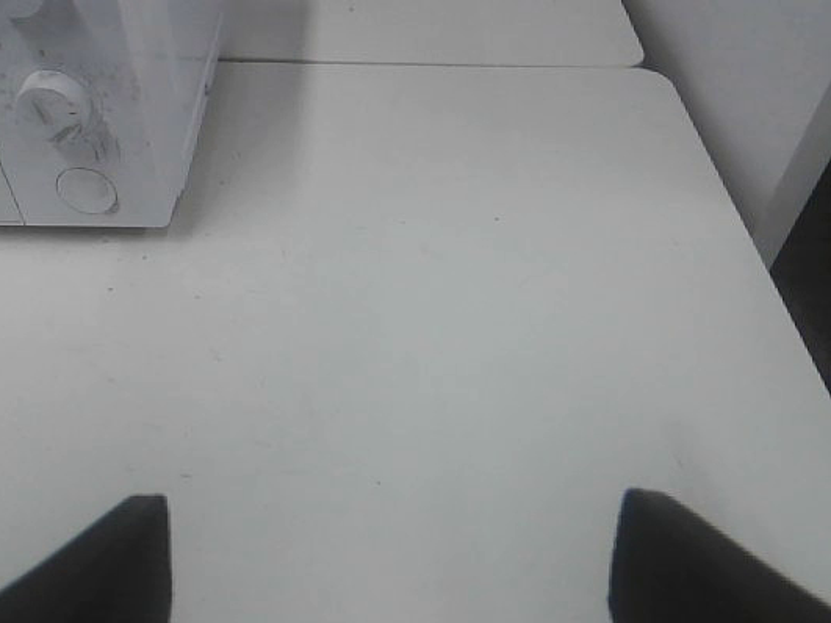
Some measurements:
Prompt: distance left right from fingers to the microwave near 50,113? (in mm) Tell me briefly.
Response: Something like 180mm left.

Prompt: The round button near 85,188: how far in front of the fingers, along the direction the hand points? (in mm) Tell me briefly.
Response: Around 394mm forward.

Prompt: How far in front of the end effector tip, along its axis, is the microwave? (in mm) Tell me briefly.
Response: About 351mm.

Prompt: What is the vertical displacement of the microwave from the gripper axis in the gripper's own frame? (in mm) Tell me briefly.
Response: Move 37mm up.

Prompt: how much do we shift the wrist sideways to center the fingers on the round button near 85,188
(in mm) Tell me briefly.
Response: For the round button near 85,188: 183mm left.

